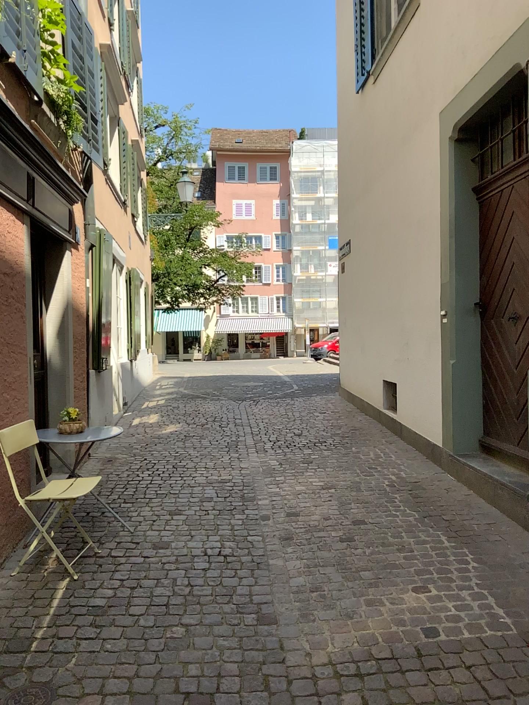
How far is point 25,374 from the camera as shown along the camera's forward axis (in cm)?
382

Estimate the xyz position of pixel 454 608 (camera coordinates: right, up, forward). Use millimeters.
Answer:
(904, -1235, 2811)

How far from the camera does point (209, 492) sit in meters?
4.69

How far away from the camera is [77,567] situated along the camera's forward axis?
328 centimetres

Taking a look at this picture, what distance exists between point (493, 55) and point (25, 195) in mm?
3339

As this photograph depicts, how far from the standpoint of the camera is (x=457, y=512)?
4.09 meters

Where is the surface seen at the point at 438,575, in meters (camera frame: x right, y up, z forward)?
(0.93, -1.21, 3.16)

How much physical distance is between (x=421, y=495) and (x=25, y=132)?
375 centimetres

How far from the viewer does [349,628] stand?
269 cm

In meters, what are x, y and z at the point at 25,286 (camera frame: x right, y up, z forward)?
(-1.57, 0.42, 3.83)

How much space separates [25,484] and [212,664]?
1.69 meters

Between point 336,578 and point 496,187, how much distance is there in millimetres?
3314

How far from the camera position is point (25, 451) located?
3490mm

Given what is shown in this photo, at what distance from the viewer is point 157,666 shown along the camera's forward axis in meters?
2.41

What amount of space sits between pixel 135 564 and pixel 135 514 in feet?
2.66

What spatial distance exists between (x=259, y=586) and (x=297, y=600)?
0.25 metres

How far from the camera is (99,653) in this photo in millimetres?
2498

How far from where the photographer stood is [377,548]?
355 cm
